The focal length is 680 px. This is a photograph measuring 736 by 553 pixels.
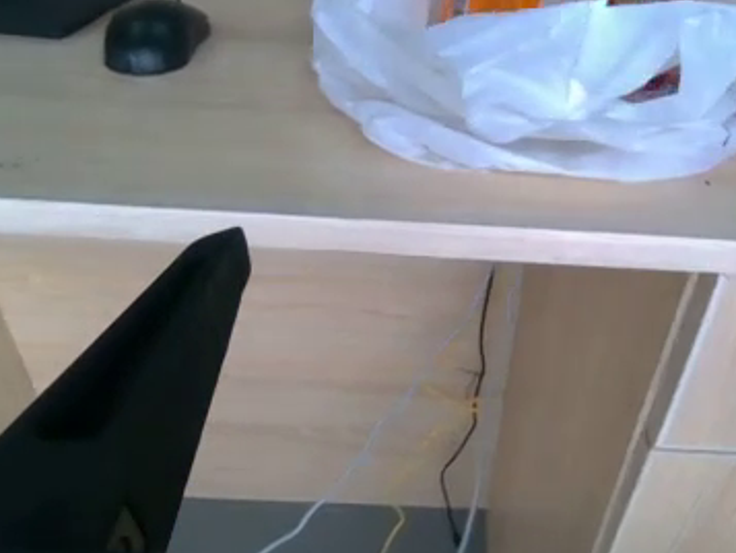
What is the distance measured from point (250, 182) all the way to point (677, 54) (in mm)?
196

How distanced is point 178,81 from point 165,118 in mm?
52

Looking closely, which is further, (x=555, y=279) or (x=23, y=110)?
(x=555, y=279)

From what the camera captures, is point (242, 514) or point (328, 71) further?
point (242, 514)

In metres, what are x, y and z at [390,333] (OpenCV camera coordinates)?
(0.037, 0.082, 0.954)

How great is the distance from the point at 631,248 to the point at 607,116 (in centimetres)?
6.3

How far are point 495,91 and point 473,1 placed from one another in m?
0.194

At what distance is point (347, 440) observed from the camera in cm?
110.8

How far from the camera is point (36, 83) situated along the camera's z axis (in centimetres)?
42.9

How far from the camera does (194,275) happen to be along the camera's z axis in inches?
4.66

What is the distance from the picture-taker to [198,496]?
124.4 centimetres

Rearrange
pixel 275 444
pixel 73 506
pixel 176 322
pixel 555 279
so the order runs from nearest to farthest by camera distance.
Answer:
pixel 73 506
pixel 176 322
pixel 555 279
pixel 275 444

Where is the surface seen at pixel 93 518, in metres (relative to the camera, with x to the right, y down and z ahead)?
(-0.030, 0.027, 0.081)

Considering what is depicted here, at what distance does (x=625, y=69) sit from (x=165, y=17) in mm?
316

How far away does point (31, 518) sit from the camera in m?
0.075

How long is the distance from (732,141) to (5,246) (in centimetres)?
89.3

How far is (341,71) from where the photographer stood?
15.31 inches

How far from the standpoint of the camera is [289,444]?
1134 mm

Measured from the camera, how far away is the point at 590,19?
0.772 ft

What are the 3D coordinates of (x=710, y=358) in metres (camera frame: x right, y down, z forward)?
(0.183, 0.044, 0.338)

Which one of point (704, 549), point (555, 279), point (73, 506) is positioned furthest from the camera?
point (555, 279)

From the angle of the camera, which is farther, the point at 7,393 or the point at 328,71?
the point at 7,393

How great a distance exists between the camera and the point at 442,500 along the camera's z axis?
118.1 centimetres
